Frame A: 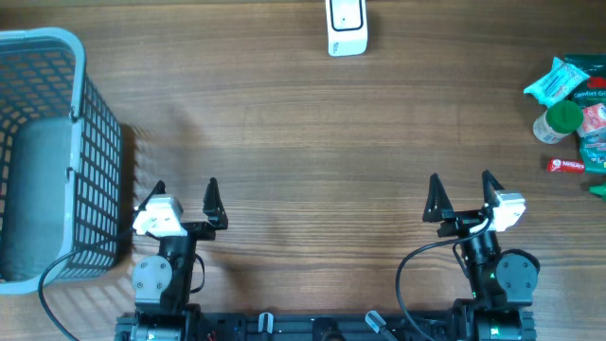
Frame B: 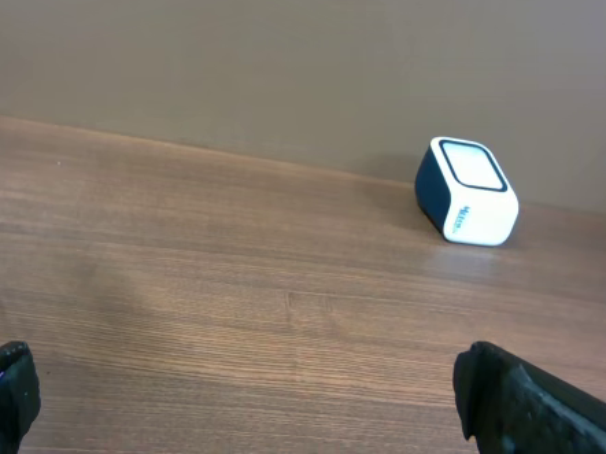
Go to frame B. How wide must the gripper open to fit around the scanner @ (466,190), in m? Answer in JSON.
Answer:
{"value_m": 0.121}
